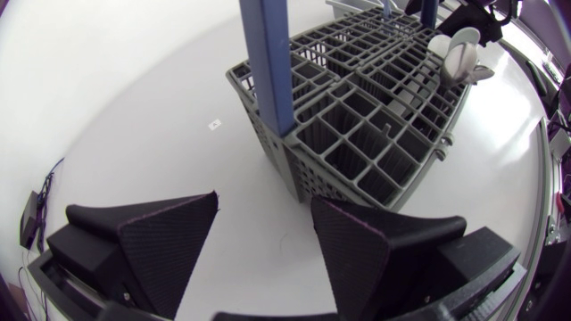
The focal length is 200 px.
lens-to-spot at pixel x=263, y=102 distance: 0.09 m
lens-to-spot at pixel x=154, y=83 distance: 0.42 m
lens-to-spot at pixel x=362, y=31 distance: 0.16 m
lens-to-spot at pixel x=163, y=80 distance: 0.41 m
